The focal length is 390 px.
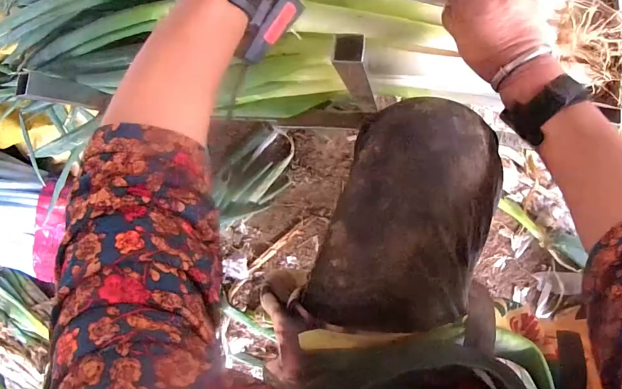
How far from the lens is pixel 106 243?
18.6 centimetres

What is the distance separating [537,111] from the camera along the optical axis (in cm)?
25.6

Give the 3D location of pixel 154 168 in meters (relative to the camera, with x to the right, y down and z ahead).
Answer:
(-0.095, -0.017, 0.221)

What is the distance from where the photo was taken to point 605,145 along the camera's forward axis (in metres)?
0.218

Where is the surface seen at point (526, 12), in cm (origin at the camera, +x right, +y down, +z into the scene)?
(16.6, -15.6, 26.0)

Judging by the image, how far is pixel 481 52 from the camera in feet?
0.929

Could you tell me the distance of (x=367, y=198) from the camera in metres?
0.294

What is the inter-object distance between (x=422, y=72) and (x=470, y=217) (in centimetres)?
28.6

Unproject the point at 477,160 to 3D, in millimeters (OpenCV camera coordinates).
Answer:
(118, -26, 262)

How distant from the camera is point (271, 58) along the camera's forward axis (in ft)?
1.293

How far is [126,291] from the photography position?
0.559ft

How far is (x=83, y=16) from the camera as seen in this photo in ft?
1.266

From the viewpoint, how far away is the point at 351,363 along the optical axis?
0.917 ft
